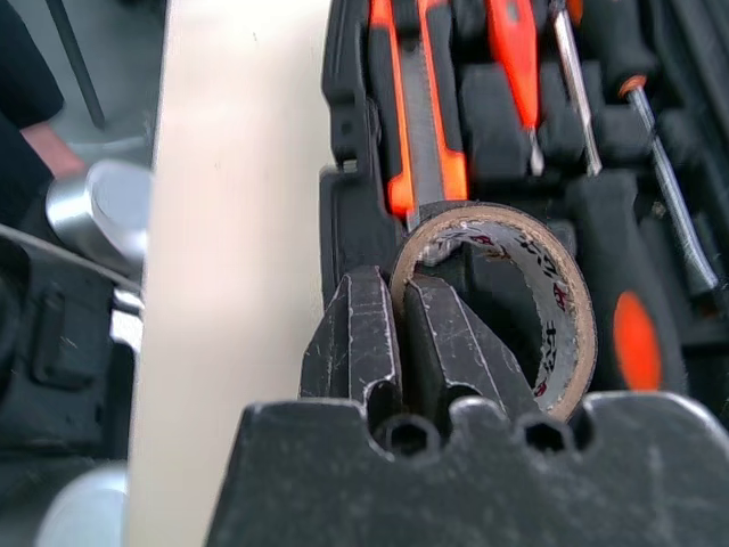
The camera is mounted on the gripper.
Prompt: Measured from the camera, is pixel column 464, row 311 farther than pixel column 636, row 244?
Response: no

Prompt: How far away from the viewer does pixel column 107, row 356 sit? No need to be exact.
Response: 29cm

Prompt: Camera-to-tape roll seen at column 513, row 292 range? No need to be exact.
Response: 14cm

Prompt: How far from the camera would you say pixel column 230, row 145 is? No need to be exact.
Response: 21cm

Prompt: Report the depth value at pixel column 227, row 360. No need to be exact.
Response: 17cm

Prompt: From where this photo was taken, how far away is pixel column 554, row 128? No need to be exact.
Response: 17cm

